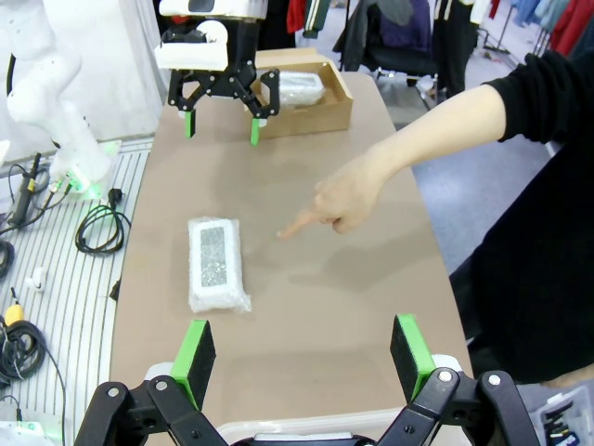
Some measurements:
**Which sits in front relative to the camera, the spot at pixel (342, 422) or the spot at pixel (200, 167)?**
The spot at pixel (342, 422).

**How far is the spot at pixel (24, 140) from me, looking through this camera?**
179.6 centimetres.

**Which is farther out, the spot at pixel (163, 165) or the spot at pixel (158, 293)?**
The spot at pixel (163, 165).

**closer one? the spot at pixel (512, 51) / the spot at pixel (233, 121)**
The spot at pixel (233, 121).

